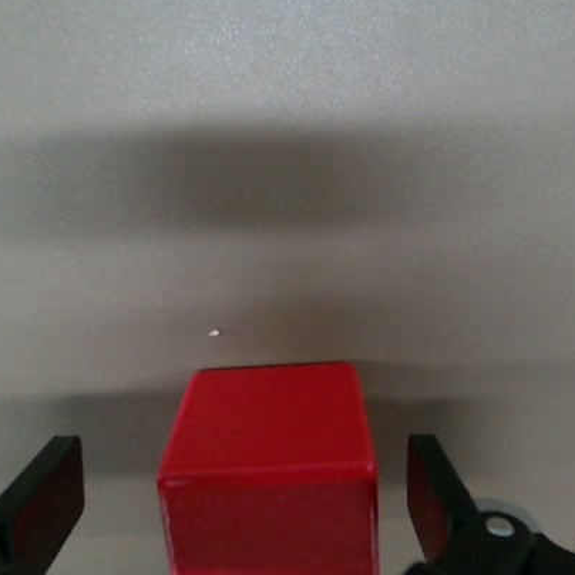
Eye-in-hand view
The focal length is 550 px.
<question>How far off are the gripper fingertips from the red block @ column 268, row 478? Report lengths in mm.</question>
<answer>41 mm.</answer>
